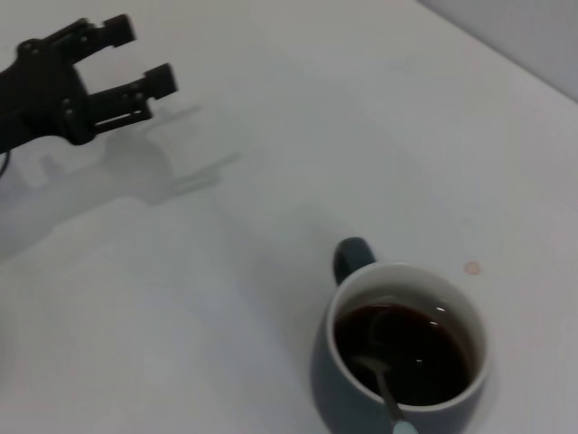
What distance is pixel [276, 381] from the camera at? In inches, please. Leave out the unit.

13.2

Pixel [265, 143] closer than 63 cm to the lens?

yes

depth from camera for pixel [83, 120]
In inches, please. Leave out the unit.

13.2

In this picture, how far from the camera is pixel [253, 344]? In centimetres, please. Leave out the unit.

34.9

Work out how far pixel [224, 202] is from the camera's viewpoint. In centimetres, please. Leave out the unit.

41.6

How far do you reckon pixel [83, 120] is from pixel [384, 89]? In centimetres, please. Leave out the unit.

26.8

